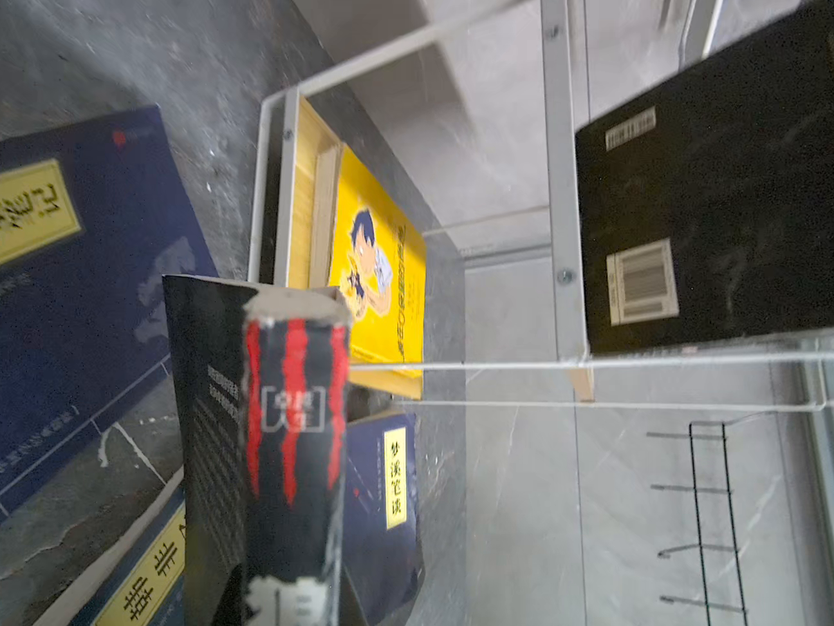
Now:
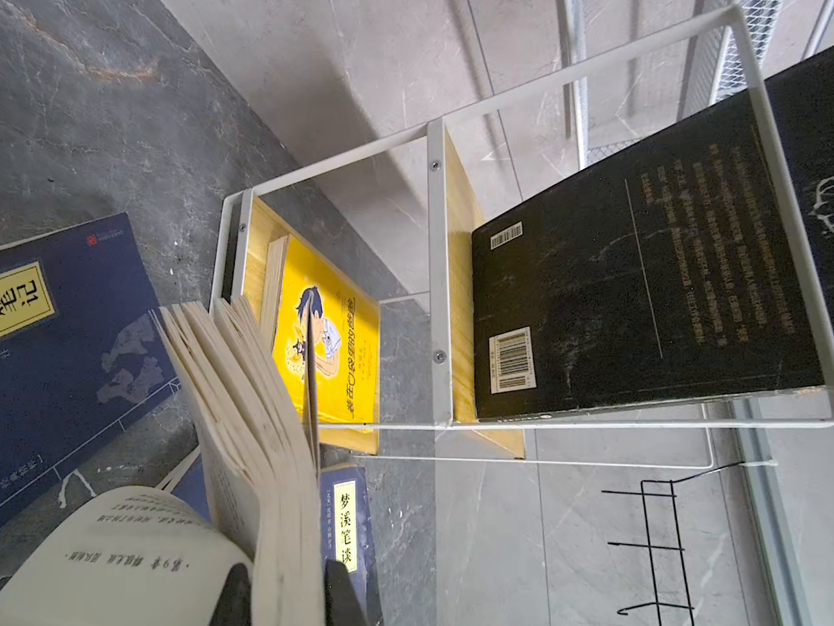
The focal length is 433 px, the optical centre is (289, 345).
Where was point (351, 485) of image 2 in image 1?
[401, 432]
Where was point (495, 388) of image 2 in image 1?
[617, 318]
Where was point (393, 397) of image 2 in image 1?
[430, 338]
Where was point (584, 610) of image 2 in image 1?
[620, 552]
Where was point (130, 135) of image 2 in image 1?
[154, 8]
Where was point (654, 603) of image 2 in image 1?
[696, 545]
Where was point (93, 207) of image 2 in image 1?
[115, 98]
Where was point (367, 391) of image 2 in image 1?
[415, 331]
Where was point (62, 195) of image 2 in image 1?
[78, 78]
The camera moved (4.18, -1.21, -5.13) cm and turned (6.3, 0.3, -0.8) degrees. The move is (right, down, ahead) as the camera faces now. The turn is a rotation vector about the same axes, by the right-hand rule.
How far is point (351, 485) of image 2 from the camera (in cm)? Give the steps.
In image 1: (401, 432)
Lens distortion: small, but non-square pixels can throw off triangulation
Estimated depth ≈ 48.2 cm
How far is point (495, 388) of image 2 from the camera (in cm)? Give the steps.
In image 1: (617, 318)
Lens distortion: small
Without the rotation = (617, 318) rotated by (-6.3, -0.3, 0.8) degrees = (613, 370)
Parallax in x = 613 - 495 = 118 px
Pixels from centre = 613 - 289 = 324 px
Depth = (focal length · move right - pixels from centre · move ahead) / parallax = (433 · 4.18 - 324 · (-5.13)) / 118 = (1809.94 - (-1662.12)) / 118 = 3472.06 / 118 = 29.4 cm
